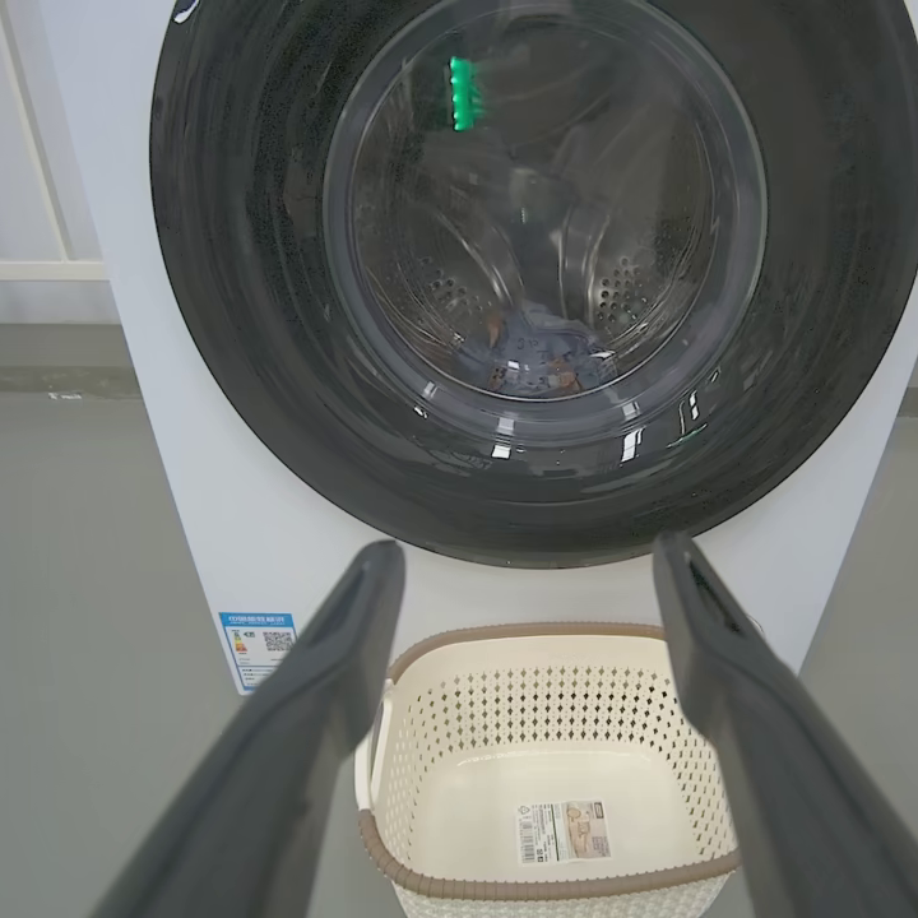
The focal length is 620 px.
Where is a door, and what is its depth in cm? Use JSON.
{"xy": [829, 320], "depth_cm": 39.7}
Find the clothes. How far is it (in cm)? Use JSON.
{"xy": [529, 357], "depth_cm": 46.1}
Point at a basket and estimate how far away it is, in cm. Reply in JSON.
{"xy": [548, 690], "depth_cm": 56.2}
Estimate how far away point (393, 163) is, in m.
0.39
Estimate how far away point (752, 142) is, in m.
0.36
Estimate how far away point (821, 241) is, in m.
0.38
